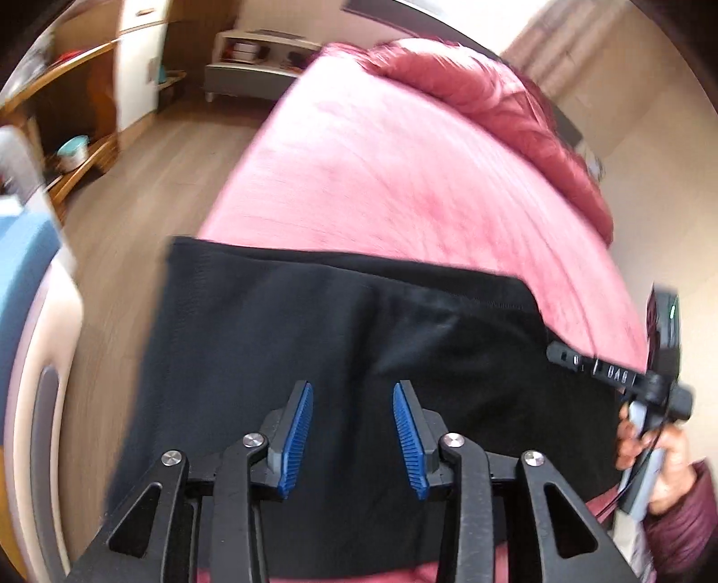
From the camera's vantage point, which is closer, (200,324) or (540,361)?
(200,324)

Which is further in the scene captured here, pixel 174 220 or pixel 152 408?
pixel 174 220

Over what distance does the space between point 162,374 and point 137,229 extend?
0.828 meters

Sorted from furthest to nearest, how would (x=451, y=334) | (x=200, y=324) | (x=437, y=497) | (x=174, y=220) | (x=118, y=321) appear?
(x=174, y=220)
(x=118, y=321)
(x=451, y=334)
(x=200, y=324)
(x=437, y=497)

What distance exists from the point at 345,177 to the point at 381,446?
24.8 centimetres

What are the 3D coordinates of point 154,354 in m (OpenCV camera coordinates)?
(-0.116, 0.033, 0.124)

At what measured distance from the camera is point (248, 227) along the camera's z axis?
0.196m

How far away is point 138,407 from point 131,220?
87.8 cm

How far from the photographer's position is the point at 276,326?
0.168m

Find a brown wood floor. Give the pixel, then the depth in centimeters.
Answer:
(169, 179), 79.8 centimeters

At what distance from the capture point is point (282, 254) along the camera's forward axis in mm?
195

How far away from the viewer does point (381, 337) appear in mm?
195

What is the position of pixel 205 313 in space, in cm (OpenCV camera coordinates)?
(-9.3, 1.2, 15.2)

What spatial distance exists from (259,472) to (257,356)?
0.323 feet

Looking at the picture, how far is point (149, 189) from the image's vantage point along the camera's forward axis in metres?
0.743

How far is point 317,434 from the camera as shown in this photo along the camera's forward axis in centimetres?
14.5

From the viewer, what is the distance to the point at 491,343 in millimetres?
229

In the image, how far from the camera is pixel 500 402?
201mm
